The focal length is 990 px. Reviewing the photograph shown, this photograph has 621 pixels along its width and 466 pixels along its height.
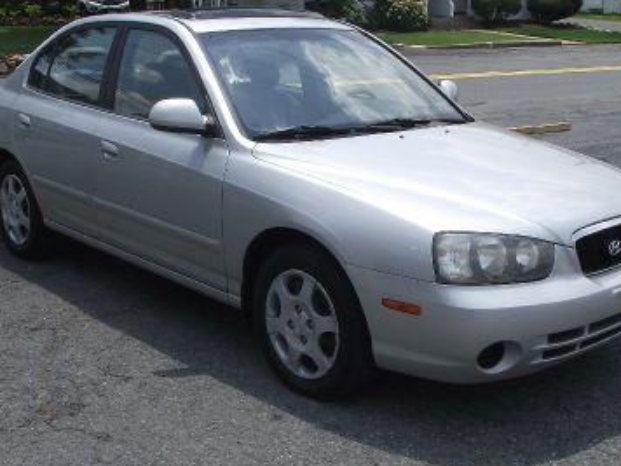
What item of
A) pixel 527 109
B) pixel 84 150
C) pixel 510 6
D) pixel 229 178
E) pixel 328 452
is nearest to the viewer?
pixel 328 452

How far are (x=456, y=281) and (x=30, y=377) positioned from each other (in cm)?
210

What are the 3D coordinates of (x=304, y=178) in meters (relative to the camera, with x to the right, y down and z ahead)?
(-0.03, -0.24, 4.34)

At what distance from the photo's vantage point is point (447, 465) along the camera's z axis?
380cm

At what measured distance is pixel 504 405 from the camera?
4326mm

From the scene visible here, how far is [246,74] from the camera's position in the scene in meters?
5.03

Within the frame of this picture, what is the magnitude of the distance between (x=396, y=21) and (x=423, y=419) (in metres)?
31.4

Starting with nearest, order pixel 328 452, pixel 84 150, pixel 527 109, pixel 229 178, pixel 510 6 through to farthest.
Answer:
pixel 328 452 → pixel 229 178 → pixel 84 150 → pixel 527 109 → pixel 510 6

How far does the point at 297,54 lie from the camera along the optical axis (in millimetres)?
5296

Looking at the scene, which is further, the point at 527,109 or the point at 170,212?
the point at 527,109

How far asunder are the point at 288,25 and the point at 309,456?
2.64m

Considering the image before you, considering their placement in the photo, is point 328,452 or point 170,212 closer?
point 328,452

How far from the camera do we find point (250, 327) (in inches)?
203

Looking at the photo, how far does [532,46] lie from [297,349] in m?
28.6

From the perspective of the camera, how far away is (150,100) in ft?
17.4

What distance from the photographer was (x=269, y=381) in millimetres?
4589

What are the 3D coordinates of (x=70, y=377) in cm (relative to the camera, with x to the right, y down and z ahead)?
(-113, 68, 464)

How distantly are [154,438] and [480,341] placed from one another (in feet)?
4.51

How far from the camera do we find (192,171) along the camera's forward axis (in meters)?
4.82

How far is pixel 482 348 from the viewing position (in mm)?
3856

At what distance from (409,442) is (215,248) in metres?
1.40

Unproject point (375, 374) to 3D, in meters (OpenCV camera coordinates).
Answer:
(0.28, 0.61, 4.26)

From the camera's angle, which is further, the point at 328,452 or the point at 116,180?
the point at 116,180
